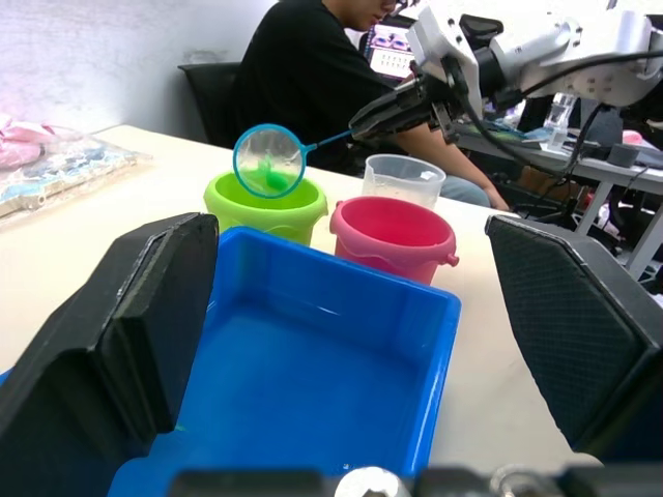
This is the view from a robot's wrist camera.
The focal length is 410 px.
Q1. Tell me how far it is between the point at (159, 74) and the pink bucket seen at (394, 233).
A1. 77.2 cm

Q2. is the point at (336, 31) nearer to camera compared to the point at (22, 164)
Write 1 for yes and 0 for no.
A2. 0

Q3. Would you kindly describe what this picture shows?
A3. A robot arm holds a small blue-rimmed net above green and pink buckets on a table, with a blue tray in front and a person in a black shirt seated behind.

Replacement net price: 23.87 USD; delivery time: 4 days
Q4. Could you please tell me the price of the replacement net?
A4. The replacement net costs 23.87 USD.

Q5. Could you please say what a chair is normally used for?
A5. Sitting on

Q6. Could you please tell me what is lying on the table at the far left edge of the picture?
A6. Items in clear plastic packaging

